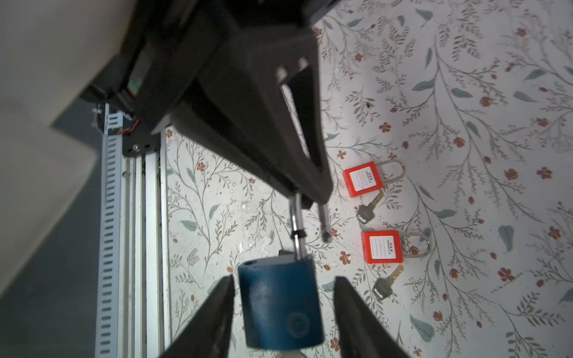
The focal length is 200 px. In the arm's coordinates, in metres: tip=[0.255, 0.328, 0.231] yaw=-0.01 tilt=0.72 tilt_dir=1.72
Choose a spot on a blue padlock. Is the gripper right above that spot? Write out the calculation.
Blue padlock: at (277, 281)
Spot straight below the gripper: (282, 288)
Offset right in the picture ≈ -0.001 m
Offset up in the picture ≈ 0.004 m
Picture right, in the arm's axes = (cos(yaw), sin(yaw)) = (cos(-0.01), sin(-0.01)) = (1.000, -0.010)
Picture up, in the arm's axes = (-sin(yaw), cos(yaw)) = (0.010, 1.000)
Move = offset right · picture right + offset up · picture up = -0.001 · (1.000, -0.010) + 0.004 · (0.010, 1.000) = (-0.001, 0.004) m
Target = tip + move = (0.255, 0.328) + (-0.001, 0.004) = (0.254, 0.332) m
Distance to move = √((-0.001)² + 0.004²) = 0.004 m
Lined up (within 0.02 m)? 0.004 < 0.02, so yes
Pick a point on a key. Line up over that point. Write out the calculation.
Key: at (383, 291)
Spot straight below the gripper: (282, 288)
Offset right in the picture ≈ 0.110 m
Offset up in the picture ≈ -0.055 m
Picture right, in the arm's axes = (cos(yaw), sin(yaw)) = (cos(-0.01), sin(-0.01)) = (1.000, -0.010)
Picture up, in the arm's axes = (-sin(yaw), cos(yaw)) = (0.010, 1.000)
Move = offset right · picture right + offset up · picture up = 0.110 · (1.000, -0.010) + (-0.055) · (0.010, 1.000) = (0.109, -0.056) m
Target = tip + move = (0.255, 0.328) + (0.109, -0.056) = (0.364, 0.272) m
Distance to move = √(0.109² + (-0.056)²) = 0.123 m
Already lined up (within 0.02 m)? 0.123 ≥ 0.02, so no
